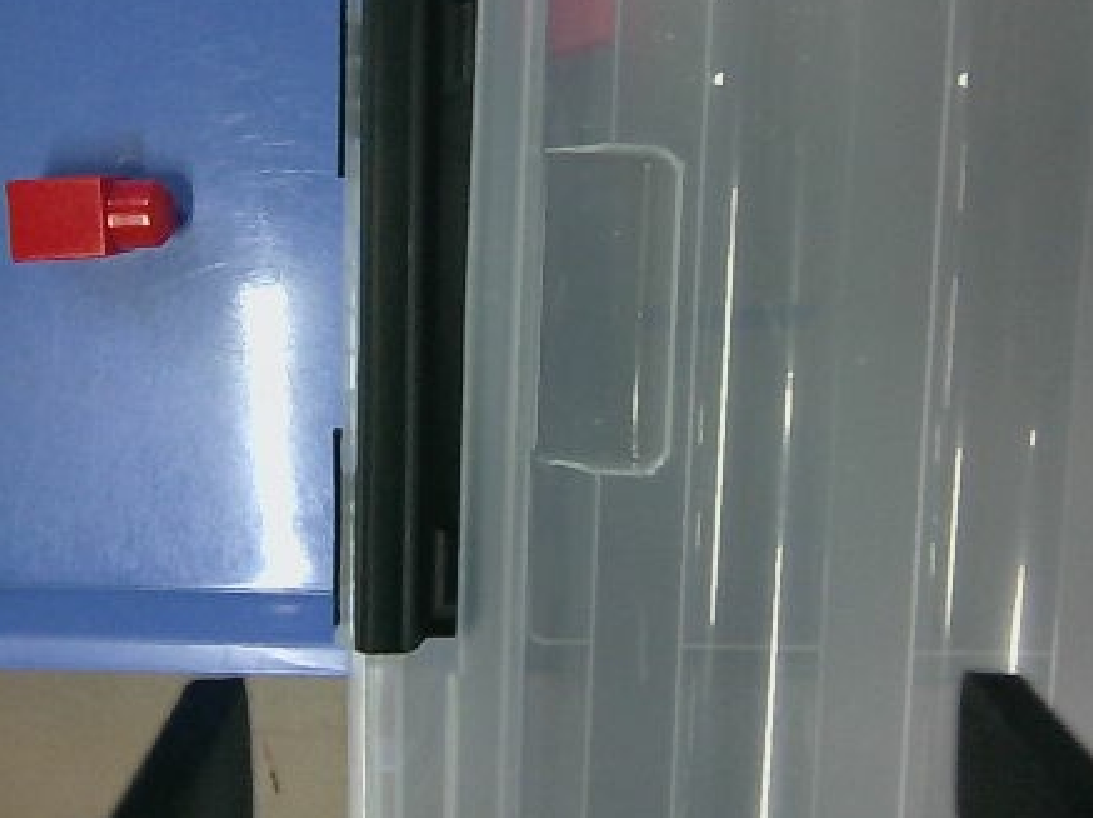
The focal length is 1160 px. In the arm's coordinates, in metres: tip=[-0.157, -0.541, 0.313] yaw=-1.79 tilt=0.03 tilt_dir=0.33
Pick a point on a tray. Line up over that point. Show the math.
Tray: pixel (41, 441)
Going straight down, the gripper lands at: (565, 351)
Gap right in the image ≈ -0.217 m
Gap up in the image ≈ -0.036 m
Image right, in the arm's axes = (cos(yaw), sin(yaw)) = (cos(-1.79), sin(-1.79)) = (-0.217, -0.976)
Image up, in the arm's axes = (-sin(yaw), cos(yaw)) = (0.976, -0.217)
Move = gap right × image right + gap up × image up = -0.217 × (-0.217, -0.976) + (-0.036) × (0.976, -0.217) = (0.012, 0.220) m
Goal = tip + move = (-0.157, -0.541) + (0.012, 0.220) = (-0.145, -0.321) m
Distance to move = √(0.012² + 0.220²) = 0.220 m
Lined up to begin with (within 0.02 m)? 0.220 ≥ 0.02, so no
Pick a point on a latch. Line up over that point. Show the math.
Latch: pixel (406, 301)
Going straight down, the gripper lands at: (565, 351)
Gap right in the image ≈ -0.045 m
Gap up in the image ≈ 0.039 m
Image right, in the arm's axes = (cos(yaw), sin(yaw)) = (cos(-1.79), sin(-1.79)) = (-0.217, -0.976)
Image up, in the arm's axes = (-sin(yaw), cos(yaw)) = (0.976, -0.217)
Move = gap right × image right + gap up × image up = -0.045 × (-0.217, -0.976) + 0.039 × (0.976, -0.217) = (0.048, 0.035) m
Goal = tip + move = (-0.157, -0.541) + (0.048, 0.035) = (-0.109, -0.506) m
Distance to move = √(0.048² + 0.035²) = 0.059 m
Lined up to begin with (within 0.02 m)? 0.059 ≥ 0.02, so no
